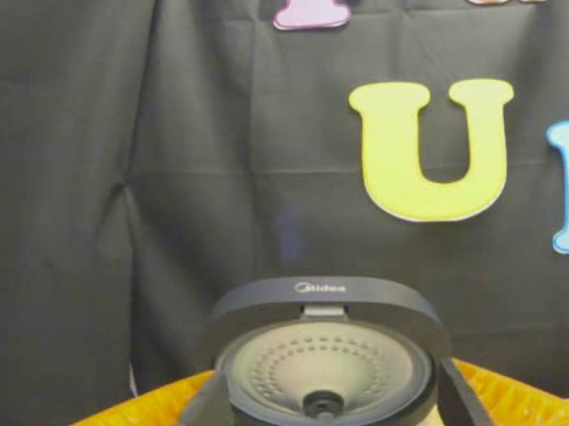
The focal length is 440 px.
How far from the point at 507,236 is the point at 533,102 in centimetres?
32.8

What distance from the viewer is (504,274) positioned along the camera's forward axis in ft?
2.603

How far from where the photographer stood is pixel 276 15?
949 millimetres

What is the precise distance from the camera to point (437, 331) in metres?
0.342

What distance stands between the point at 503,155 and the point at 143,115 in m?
0.851

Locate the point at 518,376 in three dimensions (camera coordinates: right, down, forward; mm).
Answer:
(481, 425, 782)

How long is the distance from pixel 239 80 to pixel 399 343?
795mm

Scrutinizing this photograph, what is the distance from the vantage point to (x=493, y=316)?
0.800 metres

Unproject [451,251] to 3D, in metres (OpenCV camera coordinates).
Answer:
(0.331, 0.096, 0.823)

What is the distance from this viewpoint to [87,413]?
0.824m

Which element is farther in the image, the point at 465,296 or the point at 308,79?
the point at 308,79

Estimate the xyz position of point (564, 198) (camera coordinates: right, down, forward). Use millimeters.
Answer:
(568, -14, 756)

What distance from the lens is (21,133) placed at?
0.738 m

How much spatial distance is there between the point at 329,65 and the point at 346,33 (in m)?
0.101

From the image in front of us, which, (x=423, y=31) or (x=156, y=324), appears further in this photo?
(x=156, y=324)

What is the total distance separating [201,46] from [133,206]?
0.484 metres

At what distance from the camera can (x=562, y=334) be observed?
0.753 meters

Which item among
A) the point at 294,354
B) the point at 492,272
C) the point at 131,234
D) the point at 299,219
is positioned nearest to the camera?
the point at 294,354

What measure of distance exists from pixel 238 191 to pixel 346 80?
1.205 ft

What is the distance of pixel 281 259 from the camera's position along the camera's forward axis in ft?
3.034

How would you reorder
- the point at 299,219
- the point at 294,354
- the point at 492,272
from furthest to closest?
the point at 299,219 > the point at 492,272 > the point at 294,354

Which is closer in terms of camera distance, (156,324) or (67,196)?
(67,196)

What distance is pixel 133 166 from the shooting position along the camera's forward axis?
1031mm
